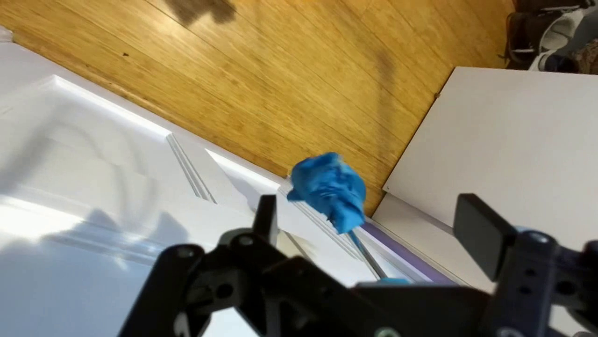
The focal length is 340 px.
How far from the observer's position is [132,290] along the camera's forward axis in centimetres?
24.0

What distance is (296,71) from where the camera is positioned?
1318 mm

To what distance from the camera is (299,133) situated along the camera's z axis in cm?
140.8

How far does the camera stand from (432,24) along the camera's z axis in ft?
5.00

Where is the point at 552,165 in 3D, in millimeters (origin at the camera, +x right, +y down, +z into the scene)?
(817, -15, 1119)

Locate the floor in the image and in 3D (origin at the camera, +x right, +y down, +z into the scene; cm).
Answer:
[261,79], at (-14.8, -33.6, 126.9)

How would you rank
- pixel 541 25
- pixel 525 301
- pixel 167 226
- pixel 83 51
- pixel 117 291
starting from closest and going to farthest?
pixel 525 301
pixel 117 291
pixel 167 226
pixel 83 51
pixel 541 25

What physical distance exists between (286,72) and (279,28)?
0.16 meters

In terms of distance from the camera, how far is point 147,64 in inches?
42.96

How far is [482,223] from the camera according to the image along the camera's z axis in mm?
137

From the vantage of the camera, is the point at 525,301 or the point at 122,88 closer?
the point at 525,301

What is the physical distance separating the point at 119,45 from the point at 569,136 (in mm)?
1452

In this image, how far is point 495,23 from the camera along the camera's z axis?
167.8 centimetres

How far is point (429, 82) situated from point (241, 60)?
911 millimetres

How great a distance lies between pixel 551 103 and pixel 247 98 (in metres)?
1.08

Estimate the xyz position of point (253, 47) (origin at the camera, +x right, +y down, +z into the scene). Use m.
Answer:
(-0.170, -0.438, 1.218)

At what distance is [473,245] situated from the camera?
146mm

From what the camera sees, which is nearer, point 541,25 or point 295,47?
point 295,47
